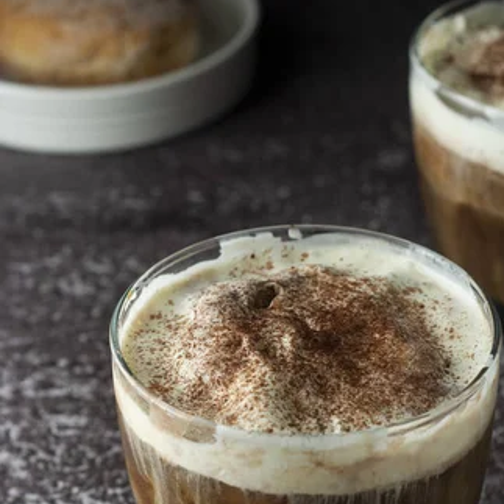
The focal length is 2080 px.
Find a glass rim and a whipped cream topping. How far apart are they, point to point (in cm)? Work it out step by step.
Glass rim: pixel (315, 436), depth ≈ 42.3 cm
Whipped cream topping: pixel (309, 362), depth ≈ 44.7 cm
Difference across the image ≈ 1.4 cm
Depth difference = 44.7 - 42.3 = 2.4 cm
Distance = sqrt(difference across the image^2 + depth difference^2) = sqrt(1.4^2 + 2.4^2) = 2.8 cm
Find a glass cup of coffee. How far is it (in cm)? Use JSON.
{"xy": [305, 437], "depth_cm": 42.2}
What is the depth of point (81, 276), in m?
0.645
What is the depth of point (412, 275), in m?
0.487
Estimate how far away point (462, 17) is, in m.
0.624
